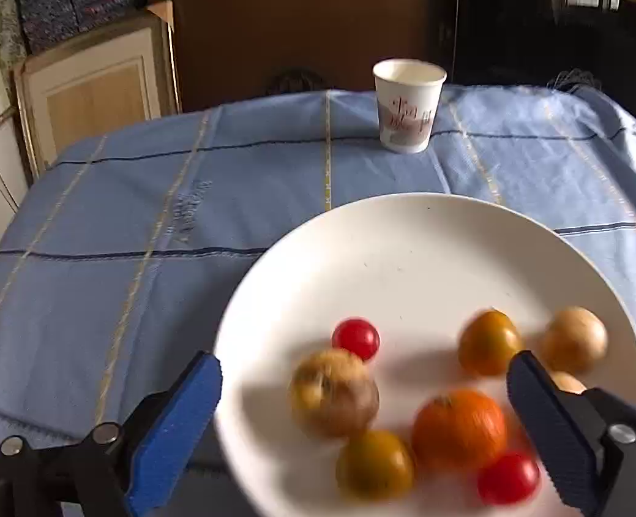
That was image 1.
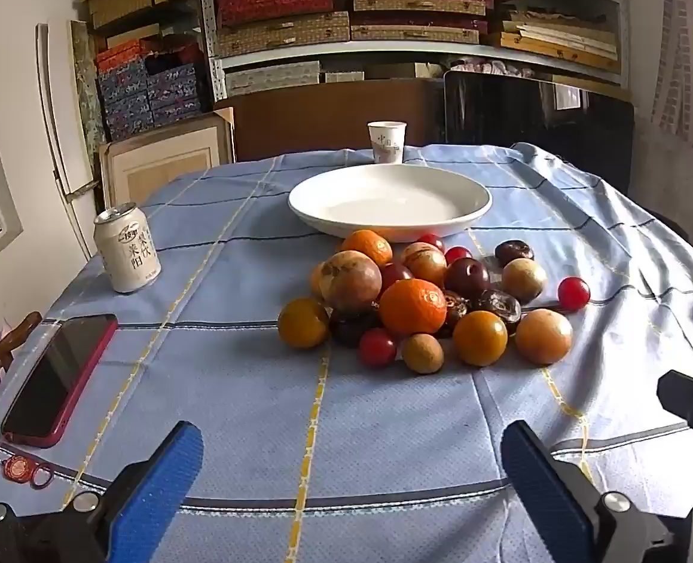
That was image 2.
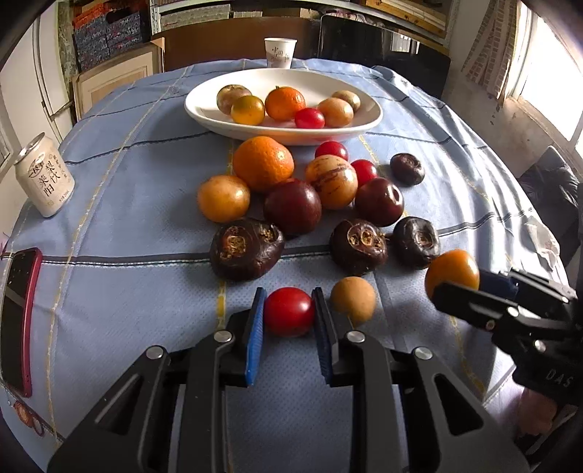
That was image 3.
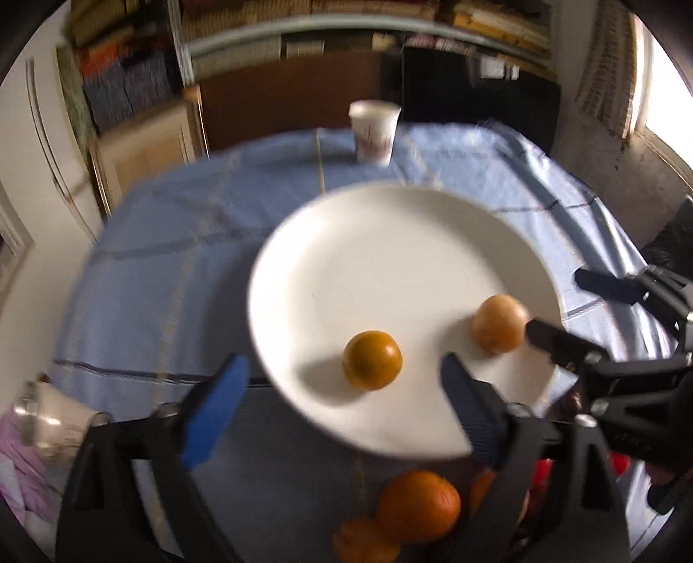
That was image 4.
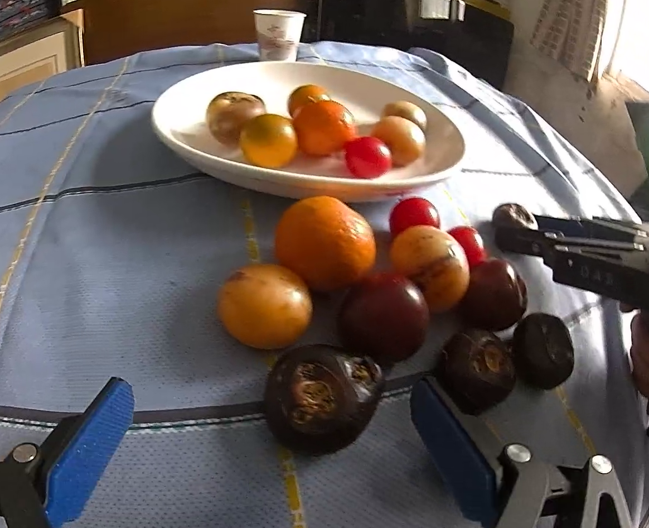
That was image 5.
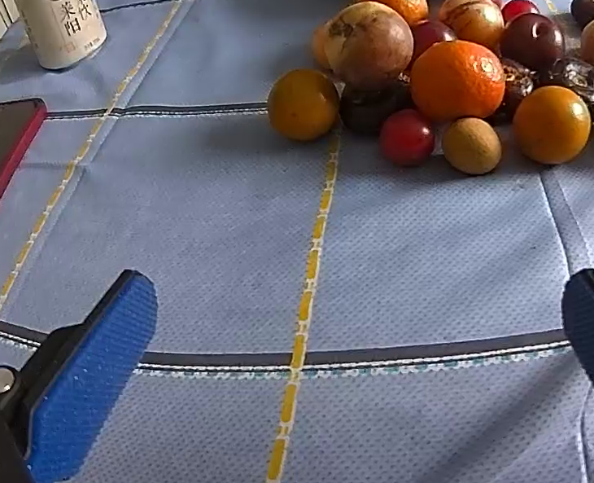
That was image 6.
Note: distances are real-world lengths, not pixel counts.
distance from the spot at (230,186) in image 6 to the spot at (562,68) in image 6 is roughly 18.8 cm
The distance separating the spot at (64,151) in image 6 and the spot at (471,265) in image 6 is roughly 25.1 cm.
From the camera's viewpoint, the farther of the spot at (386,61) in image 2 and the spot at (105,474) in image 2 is the spot at (386,61) in image 2.
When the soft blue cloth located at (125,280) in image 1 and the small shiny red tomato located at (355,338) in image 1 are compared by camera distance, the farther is the soft blue cloth.
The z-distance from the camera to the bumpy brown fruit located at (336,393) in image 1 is 16.7 cm.
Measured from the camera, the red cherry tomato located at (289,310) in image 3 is 10.6 cm away.
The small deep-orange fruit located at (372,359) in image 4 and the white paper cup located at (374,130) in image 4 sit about 31.0 cm from each other.
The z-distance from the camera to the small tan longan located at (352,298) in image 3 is 11.4 cm.
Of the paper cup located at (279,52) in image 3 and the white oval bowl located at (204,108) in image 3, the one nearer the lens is the white oval bowl.
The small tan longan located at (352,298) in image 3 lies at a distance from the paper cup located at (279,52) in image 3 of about 50.6 cm.
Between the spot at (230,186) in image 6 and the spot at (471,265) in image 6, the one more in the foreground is the spot at (471,265) in image 6.
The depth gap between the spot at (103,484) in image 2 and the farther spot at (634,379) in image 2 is 3.3 cm.
